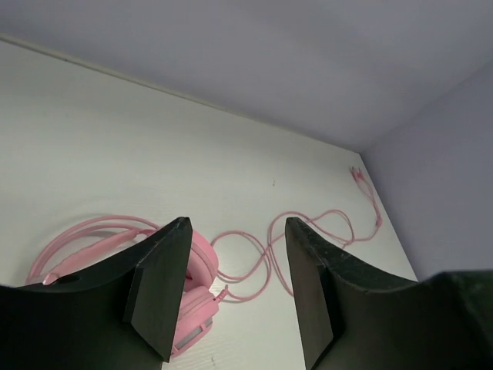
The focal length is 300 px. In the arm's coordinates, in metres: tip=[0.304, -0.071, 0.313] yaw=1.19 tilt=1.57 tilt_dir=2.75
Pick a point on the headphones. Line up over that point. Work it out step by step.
Headphones: pixel (199, 304)
Where the gripper would land: (99, 341)
Offset right in the image ≈ 0.079 m
Offset up in the image ≈ 0.029 m
Image right, in the arm's axes = (cos(yaw), sin(yaw)) = (cos(1.19), sin(1.19)) = (0.372, 0.928)
Image up, in the arm's axes = (-sin(yaw), cos(yaw)) = (-0.928, 0.372)
Move = offset right × image right + offset up × image up = 0.079 × (0.372, 0.928) + 0.029 × (-0.928, 0.372) = (0.002, 0.084) m
Goal = tip + move = (0.304, -0.071) + (0.002, 0.084) = (0.306, 0.013) m
Distance to move = √(0.002² + 0.084²) = 0.084 m
Lined up already (within 0.02 m)? 0.084 ≥ 0.02, so no
